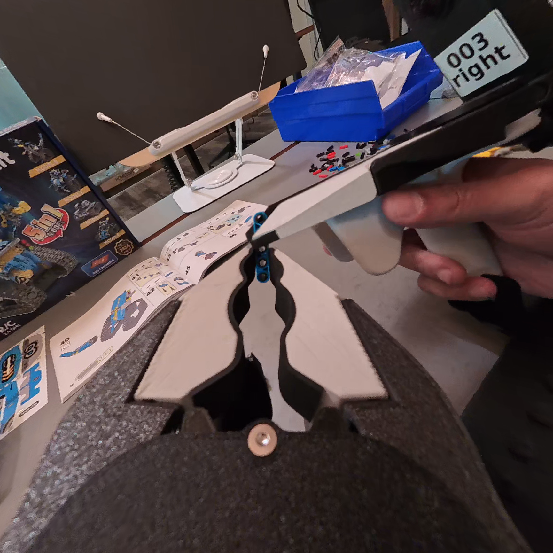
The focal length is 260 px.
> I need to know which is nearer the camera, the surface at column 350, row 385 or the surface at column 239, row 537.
the surface at column 239, row 537
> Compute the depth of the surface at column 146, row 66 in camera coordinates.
approximately 391 millimeters
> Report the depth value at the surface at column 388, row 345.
approximately 79 millimeters
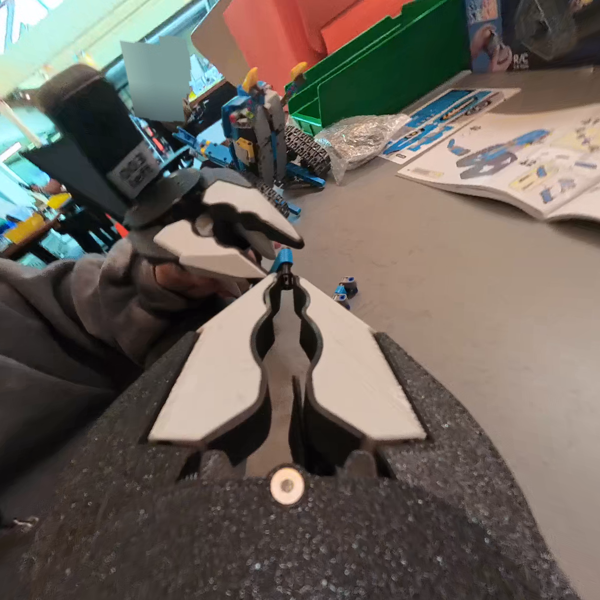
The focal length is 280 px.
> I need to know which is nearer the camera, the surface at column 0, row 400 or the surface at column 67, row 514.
the surface at column 67, row 514
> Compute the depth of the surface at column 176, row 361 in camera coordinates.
approximately 82 millimeters
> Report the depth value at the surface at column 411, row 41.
approximately 438 millimeters
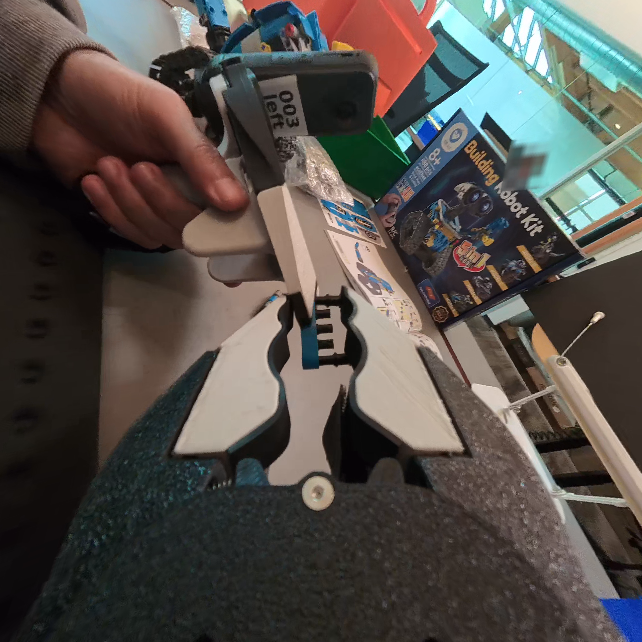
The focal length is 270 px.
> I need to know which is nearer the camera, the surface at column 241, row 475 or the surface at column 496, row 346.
the surface at column 241, row 475
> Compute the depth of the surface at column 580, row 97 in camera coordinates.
approximately 3394 millimeters
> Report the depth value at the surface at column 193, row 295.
approximately 212 millimeters
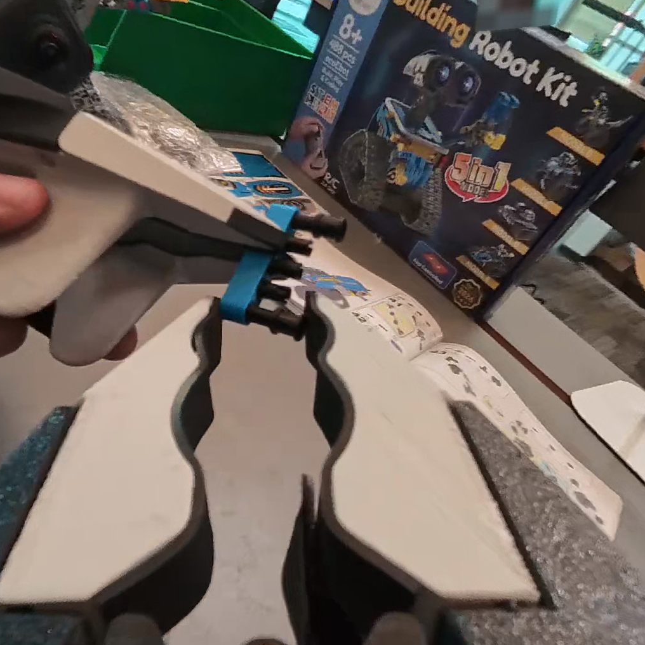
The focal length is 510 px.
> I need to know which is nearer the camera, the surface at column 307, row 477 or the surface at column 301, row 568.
the surface at column 301, row 568
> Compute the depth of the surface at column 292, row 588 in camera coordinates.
approximately 223 millimeters
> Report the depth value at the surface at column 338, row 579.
approximately 72 millimeters
